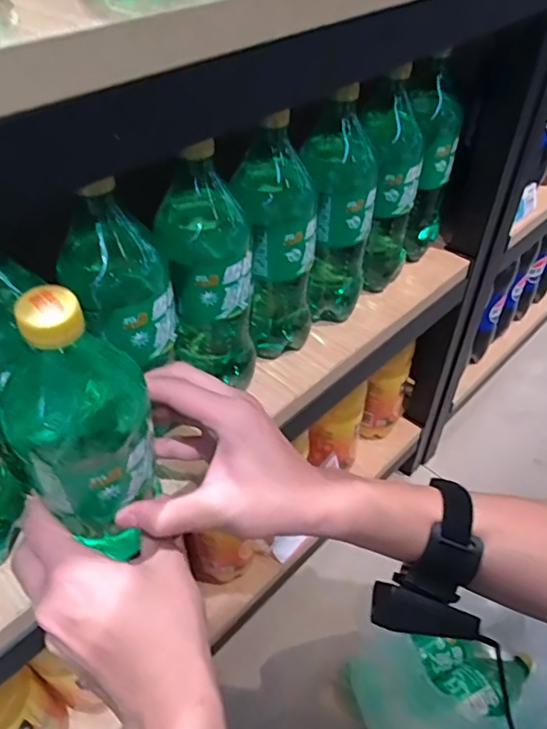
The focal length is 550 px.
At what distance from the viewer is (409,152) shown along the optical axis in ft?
1.83

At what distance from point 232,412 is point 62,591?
5.63 inches

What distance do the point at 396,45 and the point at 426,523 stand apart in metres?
0.34

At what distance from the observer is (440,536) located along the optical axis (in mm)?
363

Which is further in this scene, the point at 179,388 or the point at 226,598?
the point at 226,598

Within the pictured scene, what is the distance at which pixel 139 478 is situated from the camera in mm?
338

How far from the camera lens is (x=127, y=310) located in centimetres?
39.8

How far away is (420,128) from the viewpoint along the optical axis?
579 mm

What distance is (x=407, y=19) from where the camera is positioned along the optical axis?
1.239 feet

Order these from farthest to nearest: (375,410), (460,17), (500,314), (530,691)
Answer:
(500,314) > (375,410) > (530,691) > (460,17)

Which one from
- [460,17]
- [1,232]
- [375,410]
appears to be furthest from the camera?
[375,410]

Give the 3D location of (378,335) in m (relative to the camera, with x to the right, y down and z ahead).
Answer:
(0.119, -0.032, 0.619)

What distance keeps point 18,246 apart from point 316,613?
76.9cm

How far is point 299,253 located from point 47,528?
30.2cm

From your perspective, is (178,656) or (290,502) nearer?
(178,656)

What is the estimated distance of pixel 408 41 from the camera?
39.9 centimetres

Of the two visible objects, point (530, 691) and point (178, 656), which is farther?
point (530, 691)

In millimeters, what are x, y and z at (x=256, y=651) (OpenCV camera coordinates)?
(-27, 456, 871)

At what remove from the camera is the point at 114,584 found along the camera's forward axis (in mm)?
313

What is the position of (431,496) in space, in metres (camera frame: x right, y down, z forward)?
(0.109, 0.092, 0.380)

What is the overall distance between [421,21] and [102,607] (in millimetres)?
443

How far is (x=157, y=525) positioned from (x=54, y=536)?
0.06 m

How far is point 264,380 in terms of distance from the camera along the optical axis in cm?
56.5
